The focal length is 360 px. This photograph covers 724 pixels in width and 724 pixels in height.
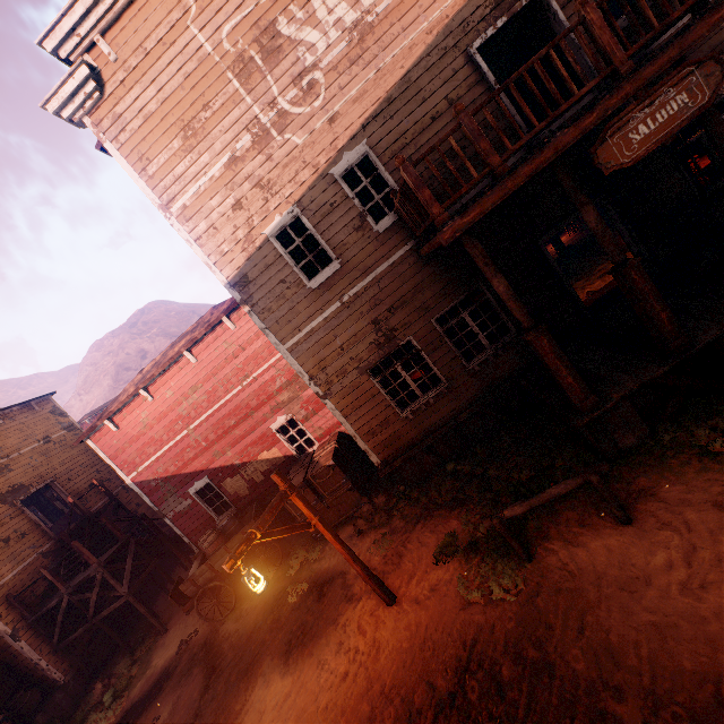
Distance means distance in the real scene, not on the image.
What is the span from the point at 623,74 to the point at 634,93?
1.00 ft

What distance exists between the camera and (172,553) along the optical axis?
54.2 ft

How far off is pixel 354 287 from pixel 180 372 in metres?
7.30

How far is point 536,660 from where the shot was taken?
14.8 ft

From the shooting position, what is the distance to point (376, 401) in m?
9.05

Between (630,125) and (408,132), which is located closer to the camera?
(630,125)

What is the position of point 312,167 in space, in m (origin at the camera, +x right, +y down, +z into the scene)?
(-1.08, -4.27, 7.98)

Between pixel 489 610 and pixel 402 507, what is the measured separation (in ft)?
12.9

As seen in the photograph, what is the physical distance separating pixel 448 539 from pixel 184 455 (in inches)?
387

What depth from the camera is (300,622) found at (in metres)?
8.23

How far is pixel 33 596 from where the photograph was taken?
13508 millimetres

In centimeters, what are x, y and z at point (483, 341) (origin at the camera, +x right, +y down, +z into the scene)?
(291, -50, 867)

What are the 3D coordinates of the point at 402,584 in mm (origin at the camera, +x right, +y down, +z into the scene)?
(786, 4351, 7086)

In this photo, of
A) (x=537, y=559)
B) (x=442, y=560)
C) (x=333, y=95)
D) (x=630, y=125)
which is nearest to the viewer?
(x=630, y=125)

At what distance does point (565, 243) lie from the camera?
15.9 metres

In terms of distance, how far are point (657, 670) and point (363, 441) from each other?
643 centimetres

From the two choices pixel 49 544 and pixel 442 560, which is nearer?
pixel 442 560

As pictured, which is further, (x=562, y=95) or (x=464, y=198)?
(x=562, y=95)

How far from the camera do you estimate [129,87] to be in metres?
7.79

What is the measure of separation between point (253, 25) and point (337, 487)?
36.5 ft

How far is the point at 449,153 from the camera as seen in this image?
7812 mm

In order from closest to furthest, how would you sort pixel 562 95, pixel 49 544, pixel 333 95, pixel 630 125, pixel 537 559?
pixel 630 125, pixel 537 559, pixel 333 95, pixel 562 95, pixel 49 544

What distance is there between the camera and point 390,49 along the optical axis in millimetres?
7445
